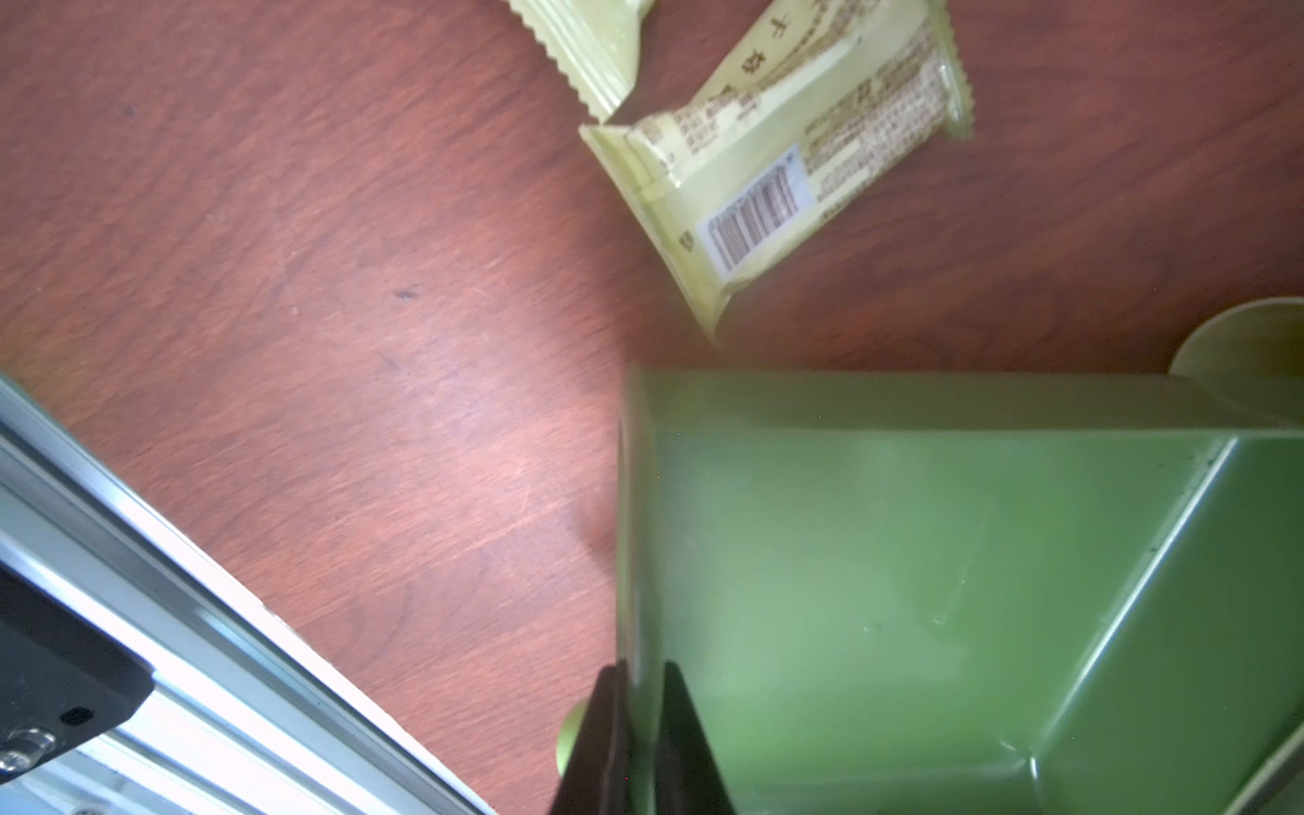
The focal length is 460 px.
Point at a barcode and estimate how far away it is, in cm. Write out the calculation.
Location: (776, 196)
Edges: (742, 193), (775, 230)
Size in the image = √((775 − 742)² + (230 − 193)²) = 50 px
Actual size ≈ 1.2 cm
Distance = focal length × actual size / size in the image = 460 × 1.2 / 50 = 11.0 cm
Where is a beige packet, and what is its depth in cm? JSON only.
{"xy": [839, 83], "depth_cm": 9.6}
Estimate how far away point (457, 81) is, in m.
0.103
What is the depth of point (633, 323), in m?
0.131
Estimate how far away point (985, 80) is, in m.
0.117
